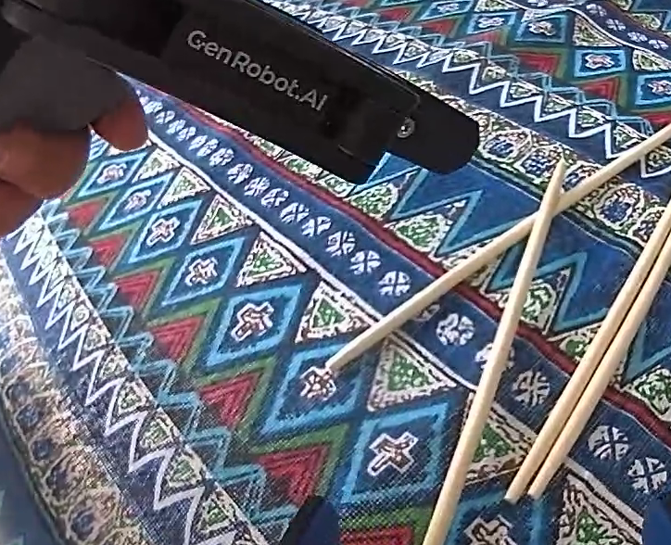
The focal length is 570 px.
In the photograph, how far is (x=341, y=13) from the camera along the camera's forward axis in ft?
1.127

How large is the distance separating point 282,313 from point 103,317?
0.267 ft

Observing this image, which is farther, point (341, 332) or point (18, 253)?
point (18, 253)

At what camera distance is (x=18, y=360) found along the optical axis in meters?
0.224

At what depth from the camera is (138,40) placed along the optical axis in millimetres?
90

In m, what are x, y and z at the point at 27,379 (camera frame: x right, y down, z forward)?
(-0.134, 0.038, 0.214)

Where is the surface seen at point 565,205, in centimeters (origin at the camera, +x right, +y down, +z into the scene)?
(8.3, -2.6, 19.6)

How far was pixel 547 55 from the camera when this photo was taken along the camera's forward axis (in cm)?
26.6

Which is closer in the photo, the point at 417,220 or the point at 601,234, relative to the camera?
the point at 601,234

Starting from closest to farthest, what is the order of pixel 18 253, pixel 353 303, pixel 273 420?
1. pixel 273 420
2. pixel 353 303
3. pixel 18 253

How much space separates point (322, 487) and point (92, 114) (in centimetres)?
11.8

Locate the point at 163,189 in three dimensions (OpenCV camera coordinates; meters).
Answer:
(-0.084, -0.041, 0.266)

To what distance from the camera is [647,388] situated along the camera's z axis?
14.5 centimetres

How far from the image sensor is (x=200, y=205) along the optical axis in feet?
0.816

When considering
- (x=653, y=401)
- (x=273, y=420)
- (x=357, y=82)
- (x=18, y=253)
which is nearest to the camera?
(x=357, y=82)

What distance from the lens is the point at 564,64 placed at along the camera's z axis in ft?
0.856

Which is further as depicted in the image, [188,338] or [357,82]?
[188,338]

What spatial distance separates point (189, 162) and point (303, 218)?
0.274 feet

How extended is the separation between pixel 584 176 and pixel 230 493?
0.171 metres

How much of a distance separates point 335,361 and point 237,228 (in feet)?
0.273

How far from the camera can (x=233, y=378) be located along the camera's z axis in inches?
7.35

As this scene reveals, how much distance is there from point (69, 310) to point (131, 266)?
34mm

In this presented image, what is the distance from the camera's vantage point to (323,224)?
0.721ft
